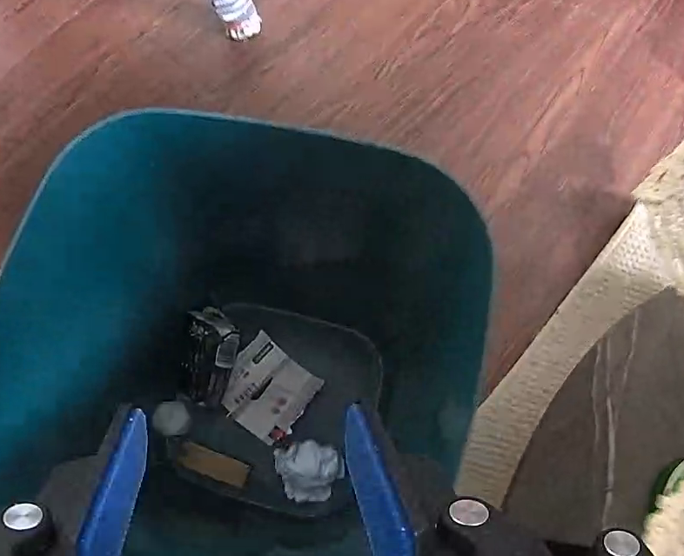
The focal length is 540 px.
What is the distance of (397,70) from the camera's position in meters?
0.605

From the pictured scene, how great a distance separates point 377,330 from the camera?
466 mm

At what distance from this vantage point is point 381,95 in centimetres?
59.3

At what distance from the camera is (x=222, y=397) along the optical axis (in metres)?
0.456

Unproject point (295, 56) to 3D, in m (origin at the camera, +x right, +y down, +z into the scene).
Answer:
(-0.049, -0.269, 0.611)

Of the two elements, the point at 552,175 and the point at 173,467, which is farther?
the point at 552,175

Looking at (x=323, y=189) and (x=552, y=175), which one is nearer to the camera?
(x=323, y=189)

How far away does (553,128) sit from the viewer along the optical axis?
58.4cm

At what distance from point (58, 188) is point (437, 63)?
501 mm

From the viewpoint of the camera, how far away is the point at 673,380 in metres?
0.359

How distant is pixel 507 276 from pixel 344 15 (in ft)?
1.267

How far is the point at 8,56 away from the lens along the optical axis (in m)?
0.622

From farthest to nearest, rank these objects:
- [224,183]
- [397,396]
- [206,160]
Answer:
[397,396], [224,183], [206,160]

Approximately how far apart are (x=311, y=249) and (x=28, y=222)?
0.649ft

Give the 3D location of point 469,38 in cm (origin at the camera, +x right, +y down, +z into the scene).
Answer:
(17.3, -30.1, 62.5)

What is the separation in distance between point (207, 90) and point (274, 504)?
0.461 meters

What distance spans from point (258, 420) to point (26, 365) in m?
0.237

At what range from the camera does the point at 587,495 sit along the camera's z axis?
1.104 ft

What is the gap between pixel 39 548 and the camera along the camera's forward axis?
0.208 ft

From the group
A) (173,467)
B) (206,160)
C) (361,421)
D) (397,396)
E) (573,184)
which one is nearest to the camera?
(361,421)

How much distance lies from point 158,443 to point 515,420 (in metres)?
0.330

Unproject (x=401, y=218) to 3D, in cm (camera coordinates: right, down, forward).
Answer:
(3.3, -3.2, 28.8)
